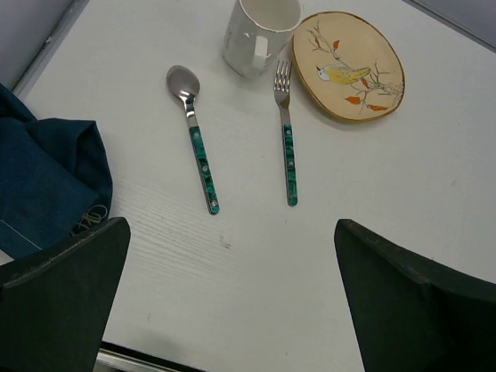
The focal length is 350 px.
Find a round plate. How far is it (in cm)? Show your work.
Pixel: (348, 67)
Endpoints: (321, 12), (374, 118)
Span in pixels = √((374 - 321)² + (118 - 12)²) = 119 px
True span ≈ 19.3 cm
Distance from the camera = focal length · true span / span in pixels = 350 · 19.3 / 119 = 56.8 cm
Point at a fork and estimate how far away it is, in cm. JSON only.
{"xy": [285, 67], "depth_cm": 52.2}
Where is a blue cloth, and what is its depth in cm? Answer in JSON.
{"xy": [37, 179], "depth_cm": 30.6}
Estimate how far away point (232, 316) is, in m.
0.401
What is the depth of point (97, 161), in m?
0.352
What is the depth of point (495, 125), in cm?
61.9
